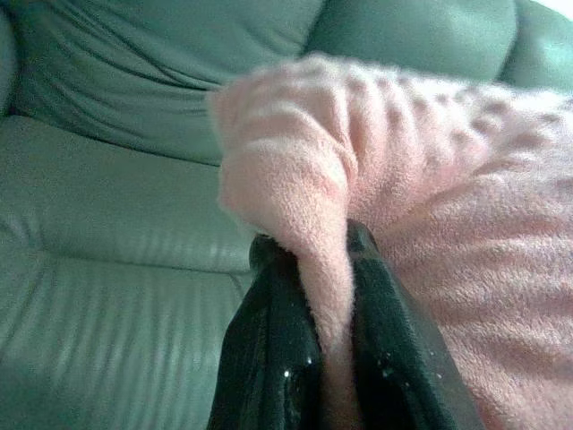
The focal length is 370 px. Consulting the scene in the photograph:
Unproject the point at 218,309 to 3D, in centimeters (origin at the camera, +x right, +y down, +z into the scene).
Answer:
(-10.7, 13.5, 52.8)

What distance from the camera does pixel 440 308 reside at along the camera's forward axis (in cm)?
8.6

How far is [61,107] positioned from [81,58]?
9.8 centimetres

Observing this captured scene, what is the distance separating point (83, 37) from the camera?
638mm

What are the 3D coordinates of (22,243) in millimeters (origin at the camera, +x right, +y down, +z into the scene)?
(-352, 36, 474)

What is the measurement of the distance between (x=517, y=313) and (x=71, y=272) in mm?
518

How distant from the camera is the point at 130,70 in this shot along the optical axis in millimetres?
675

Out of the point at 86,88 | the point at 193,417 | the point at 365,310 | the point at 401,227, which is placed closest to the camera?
the point at 365,310

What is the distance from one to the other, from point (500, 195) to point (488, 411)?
0.198 ft

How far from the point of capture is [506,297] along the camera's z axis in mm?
85

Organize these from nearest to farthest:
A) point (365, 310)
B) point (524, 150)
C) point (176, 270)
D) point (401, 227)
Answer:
point (365, 310) < point (401, 227) < point (524, 150) < point (176, 270)

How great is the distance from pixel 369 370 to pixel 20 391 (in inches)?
18.27

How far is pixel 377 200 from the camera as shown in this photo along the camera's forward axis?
0.106 meters

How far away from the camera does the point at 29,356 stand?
15.29 inches

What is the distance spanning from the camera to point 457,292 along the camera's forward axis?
0.088 meters

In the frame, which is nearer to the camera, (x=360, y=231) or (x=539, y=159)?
(x=360, y=231)

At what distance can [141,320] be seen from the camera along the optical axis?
0.467 m

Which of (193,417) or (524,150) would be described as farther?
(193,417)

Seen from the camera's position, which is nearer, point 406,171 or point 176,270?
point 406,171

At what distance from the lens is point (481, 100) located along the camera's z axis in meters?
0.150

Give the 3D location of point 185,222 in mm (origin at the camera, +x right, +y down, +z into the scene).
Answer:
(-185, 12, 636)

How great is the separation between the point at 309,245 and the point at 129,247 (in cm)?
55.6

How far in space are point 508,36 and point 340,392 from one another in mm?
1177
